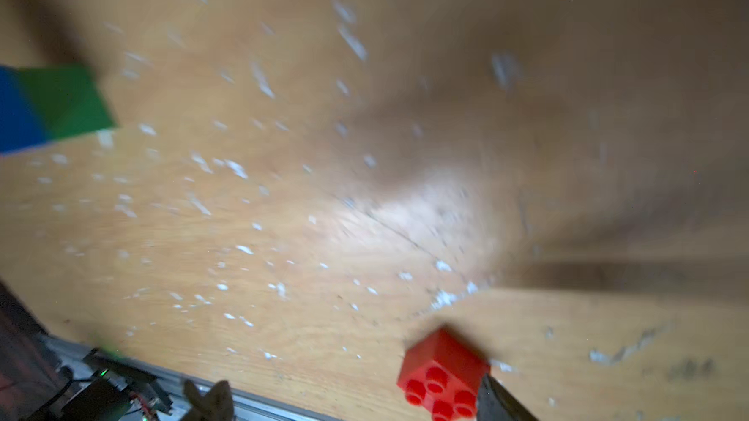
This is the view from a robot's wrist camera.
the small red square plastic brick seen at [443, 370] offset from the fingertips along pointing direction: 0.024 meters
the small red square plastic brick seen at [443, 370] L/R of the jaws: right
